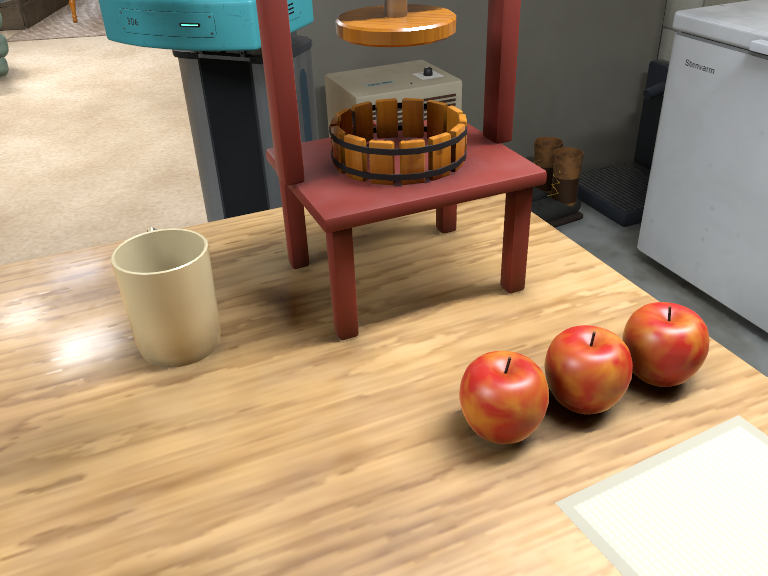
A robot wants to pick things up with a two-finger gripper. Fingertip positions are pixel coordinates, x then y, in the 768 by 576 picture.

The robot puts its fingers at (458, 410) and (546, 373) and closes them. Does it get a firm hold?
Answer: Yes

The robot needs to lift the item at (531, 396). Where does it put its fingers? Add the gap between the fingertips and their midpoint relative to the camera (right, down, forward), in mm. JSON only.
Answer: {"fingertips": [[449, 387], [560, 398]], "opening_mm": 90, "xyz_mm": [98, 86, 588]}

